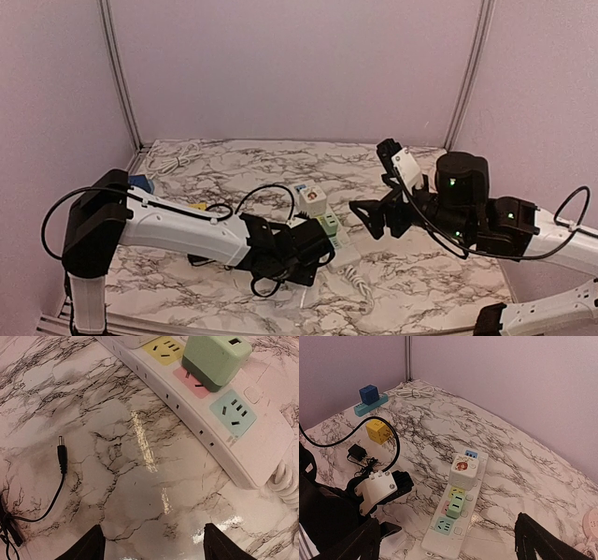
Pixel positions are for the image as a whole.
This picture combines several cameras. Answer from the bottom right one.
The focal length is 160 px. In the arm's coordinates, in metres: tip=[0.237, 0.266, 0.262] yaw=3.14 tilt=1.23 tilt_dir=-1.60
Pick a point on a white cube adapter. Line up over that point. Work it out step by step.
White cube adapter: pixel (463, 469)
Going straight down, the gripper lands at: (436, 559)
Error right in the picture ≈ 0.052 m
Error up in the picture ≈ 0.174 m
Picture right, in the arm's axes = (cos(yaw), sin(yaw)) = (cos(3.14), sin(3.14)) = (-1.000, 0.002)
Picture up, in the arm's axes = (-sin(yaw), cos(yaw)) = (-0.002, -1.000)
Move = error right × picture right + error up × picture up = 0.052 × (-1.000, 0.002) + 0.174 × (-0.002, -1.000) = (-0.052, -0.174) m
Target = tip + move = (0.237, 0.266) + (-0.052, -0.174) = (0.185, 0.092) m
Distance to move = √((-0.052)² + (-0.174)²) = 0.182 m
Already lined up (within 0.02 m)? 0.182 ≥ 0.02, so no
